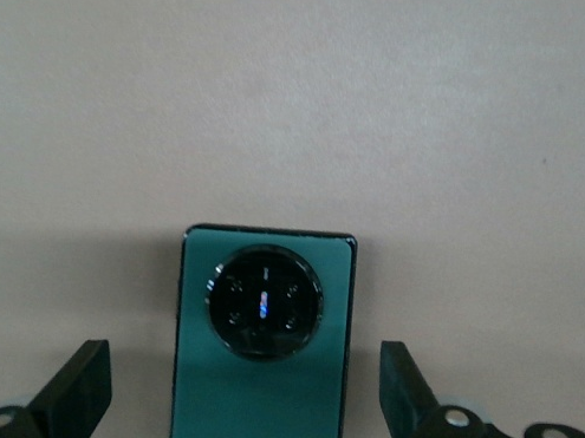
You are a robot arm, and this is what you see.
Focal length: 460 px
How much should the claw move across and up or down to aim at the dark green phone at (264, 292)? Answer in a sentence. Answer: To face the dark green phone head-on, the hand should translate 6 mm right and 15 mm up.
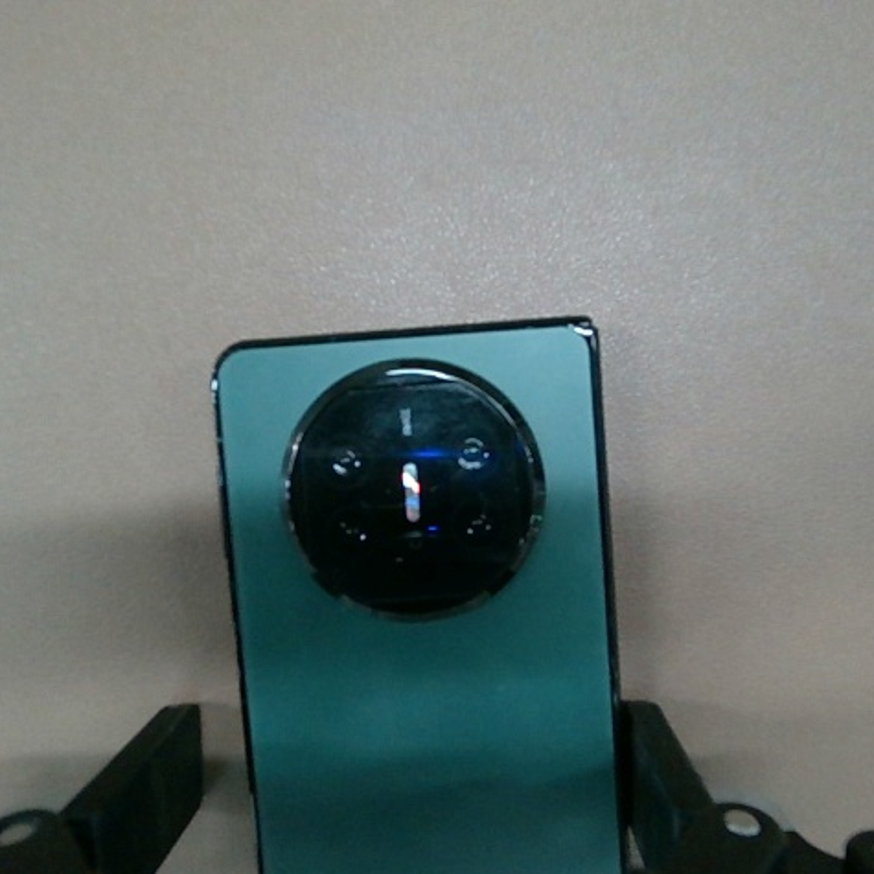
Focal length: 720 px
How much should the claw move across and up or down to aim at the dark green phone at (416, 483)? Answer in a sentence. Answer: To face the dark green phone head-on, the hand should translate 3 mm right and 60 mm up.
